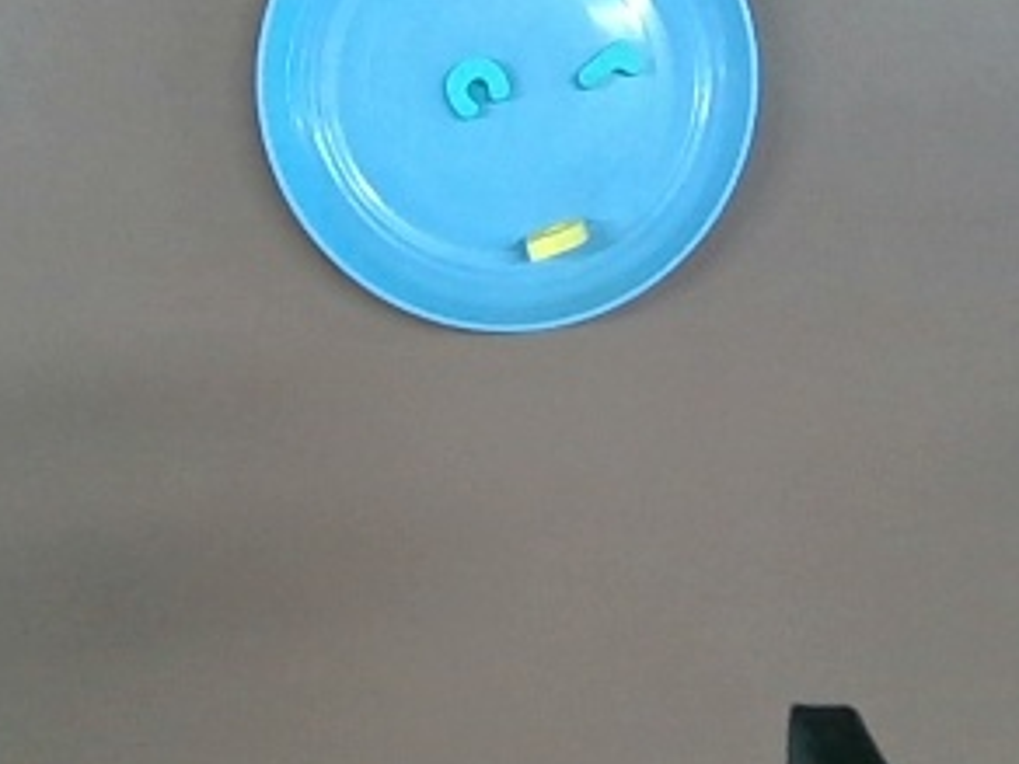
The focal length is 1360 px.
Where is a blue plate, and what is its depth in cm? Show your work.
Position in the image: (507, 68)
Endpoints: (259, 80), (755, 80)
Apparent size = 755 - 259 = 496 px
Real size ~ 19.7 cm
Depth = focal length * real size / apparent size = 1360 * 19.7 / 496 = 54.0 cm
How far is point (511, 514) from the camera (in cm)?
57.3
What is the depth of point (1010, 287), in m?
0.558
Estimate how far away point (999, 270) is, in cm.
55.8
